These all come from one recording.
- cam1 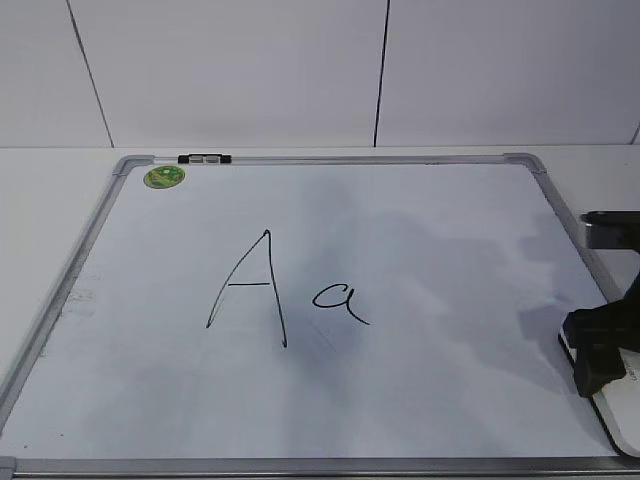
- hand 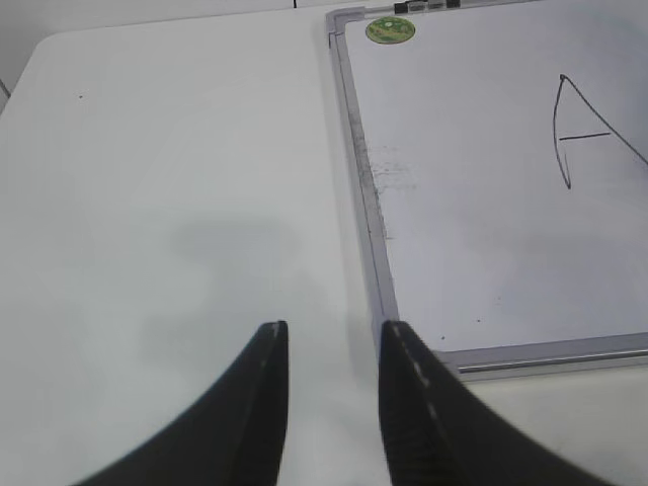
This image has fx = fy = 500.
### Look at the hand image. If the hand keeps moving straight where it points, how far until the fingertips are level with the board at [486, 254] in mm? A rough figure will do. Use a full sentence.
The approach depth from the fingertips to the board at [486, 254] is about 231 millimetres.

